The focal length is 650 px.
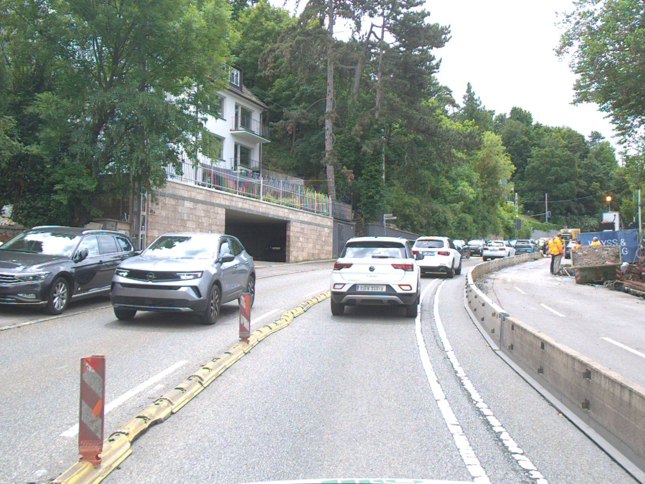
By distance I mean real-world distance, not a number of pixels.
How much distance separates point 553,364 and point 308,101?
53.1 meters

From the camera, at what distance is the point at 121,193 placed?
2258cm

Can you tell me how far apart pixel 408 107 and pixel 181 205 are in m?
28.5

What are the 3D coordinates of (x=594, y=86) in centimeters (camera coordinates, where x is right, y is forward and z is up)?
(992, 2352, 542)

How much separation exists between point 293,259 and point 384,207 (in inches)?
481

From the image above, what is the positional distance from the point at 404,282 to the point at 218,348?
4.40 meters

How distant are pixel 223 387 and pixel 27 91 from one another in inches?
713

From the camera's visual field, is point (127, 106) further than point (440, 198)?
No

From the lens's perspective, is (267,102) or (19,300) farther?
(267,102)

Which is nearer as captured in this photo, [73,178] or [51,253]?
[51,253]

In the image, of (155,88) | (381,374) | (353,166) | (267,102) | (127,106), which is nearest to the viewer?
(381,374)

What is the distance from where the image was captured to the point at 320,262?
3616cm

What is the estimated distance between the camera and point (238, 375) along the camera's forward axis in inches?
288

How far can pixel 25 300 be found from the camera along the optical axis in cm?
1110

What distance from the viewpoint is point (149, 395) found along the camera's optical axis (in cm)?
627

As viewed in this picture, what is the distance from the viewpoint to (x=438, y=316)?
1324cm

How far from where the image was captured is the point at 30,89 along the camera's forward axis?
2165 cm

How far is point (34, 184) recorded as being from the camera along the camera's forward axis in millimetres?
21854

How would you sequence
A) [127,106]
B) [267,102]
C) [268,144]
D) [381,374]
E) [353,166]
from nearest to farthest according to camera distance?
[381,374] < [127,106] < [353,166] < [267,102] < [268,144]

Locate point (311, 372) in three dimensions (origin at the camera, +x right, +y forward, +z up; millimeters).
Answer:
(-124, 7561, -1448)

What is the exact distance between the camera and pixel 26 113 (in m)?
21.5

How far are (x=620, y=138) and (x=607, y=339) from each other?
22.0 m

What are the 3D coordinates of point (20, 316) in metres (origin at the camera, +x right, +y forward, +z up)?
(-5.13, 11.20, -1.20)
